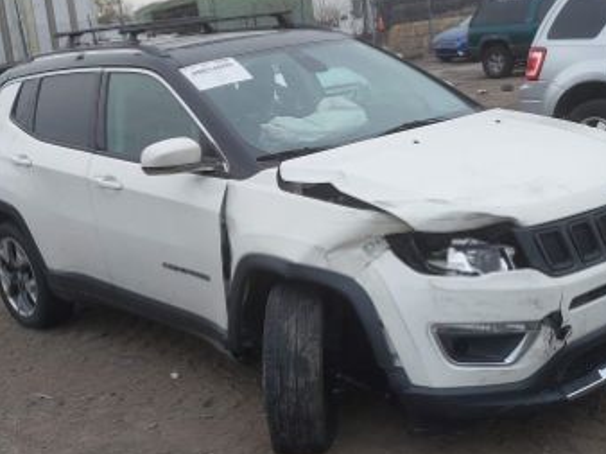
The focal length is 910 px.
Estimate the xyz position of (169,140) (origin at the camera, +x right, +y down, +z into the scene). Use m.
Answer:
(-0.56, -0.36, 3.79)

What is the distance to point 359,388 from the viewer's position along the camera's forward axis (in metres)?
4.07

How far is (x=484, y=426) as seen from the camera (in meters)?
3.79

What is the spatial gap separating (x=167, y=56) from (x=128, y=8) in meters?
42.7

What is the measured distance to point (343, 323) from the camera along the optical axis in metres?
3.72

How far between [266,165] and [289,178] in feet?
0.86

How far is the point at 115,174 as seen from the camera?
14.6ft

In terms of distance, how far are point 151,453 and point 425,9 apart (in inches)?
1181

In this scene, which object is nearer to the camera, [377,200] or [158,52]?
[377,200]

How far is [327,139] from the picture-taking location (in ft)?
13.3

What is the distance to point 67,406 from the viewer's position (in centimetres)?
452

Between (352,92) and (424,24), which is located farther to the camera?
(424,24)

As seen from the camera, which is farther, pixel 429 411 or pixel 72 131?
pixel 72 131

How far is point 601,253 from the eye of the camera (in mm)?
3377

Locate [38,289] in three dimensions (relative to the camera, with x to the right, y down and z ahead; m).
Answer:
(-1.60, 0.38, 5.47)

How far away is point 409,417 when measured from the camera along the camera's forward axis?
345 cm

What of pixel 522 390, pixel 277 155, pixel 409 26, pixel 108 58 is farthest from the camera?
pixel 409 26

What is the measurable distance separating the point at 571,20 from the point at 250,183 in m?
5.51

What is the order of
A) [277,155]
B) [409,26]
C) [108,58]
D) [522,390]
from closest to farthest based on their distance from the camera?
[522,390] < [277,155] < [108,58] < [409,26]

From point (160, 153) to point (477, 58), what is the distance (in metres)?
18.0

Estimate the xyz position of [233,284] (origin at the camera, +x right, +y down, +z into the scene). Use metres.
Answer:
(-0.29, 0.24, 3.77)

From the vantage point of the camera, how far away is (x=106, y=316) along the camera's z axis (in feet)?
19.0

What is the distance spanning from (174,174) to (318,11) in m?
31.9
